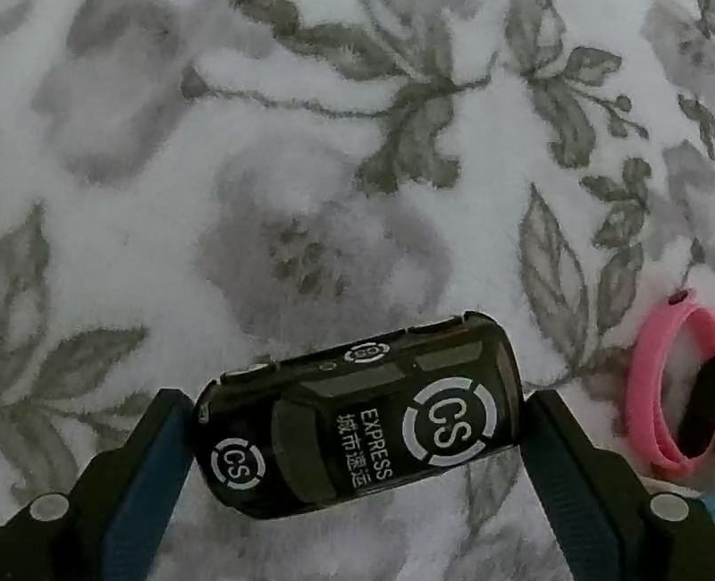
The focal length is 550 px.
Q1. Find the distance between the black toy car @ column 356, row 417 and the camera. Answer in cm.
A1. 10.1 centimetres

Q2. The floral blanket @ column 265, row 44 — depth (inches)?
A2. 5.9 inches

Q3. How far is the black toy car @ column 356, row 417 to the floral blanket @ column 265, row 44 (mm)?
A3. 112 millimetres

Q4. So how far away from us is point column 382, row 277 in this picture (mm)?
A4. 156 millimetres

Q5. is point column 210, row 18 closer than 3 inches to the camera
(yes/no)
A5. No

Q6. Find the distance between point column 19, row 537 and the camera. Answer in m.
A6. 0.063 metres

